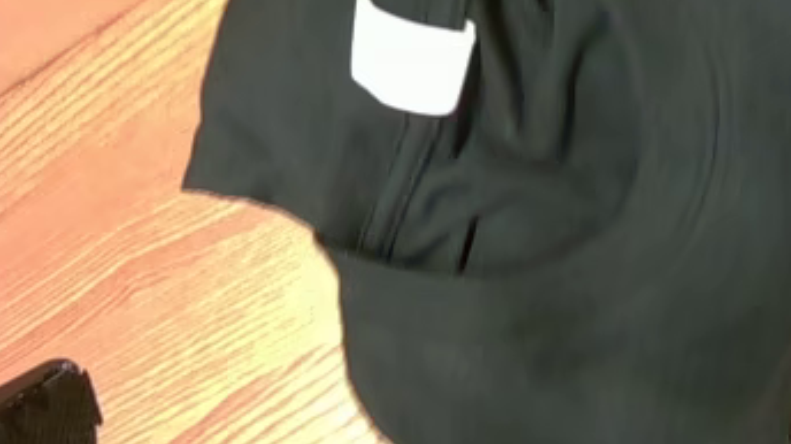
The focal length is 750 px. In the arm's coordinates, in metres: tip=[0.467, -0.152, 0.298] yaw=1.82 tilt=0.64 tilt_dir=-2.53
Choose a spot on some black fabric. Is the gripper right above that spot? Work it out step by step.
Black fabric: at (582, 233)
Where the gripper would land: (566, 310)
Error right in the picture: about 0.006 m
Error up in the picture: about 0.026 m
Picture right, in the arm's axes = (cos(yaw), sin(yaw)) = (cos(1.82), sin(1.82)) = (-0.247, 0.969)
Picture up, in the arm's axes = (-sin(yaw), cos(yaw)) = (-0.969, -0.247)
Move = error right * picture right + error up * picture up = 0.006 * (-0.247, 0.969) + 0.026 * (-0.969, -0.247) = (-0.027, -0.001) m
Goal = tip + move = (0.467, -0.152) + (-0.027, -0.001) = (0.440, -0.153) m
Distance to move = sqrt((-0.027)^2 + (-0.001)^2) = 0.027 m
Lined up (within 0.02 m)? 0.027 >= 0.02, so no
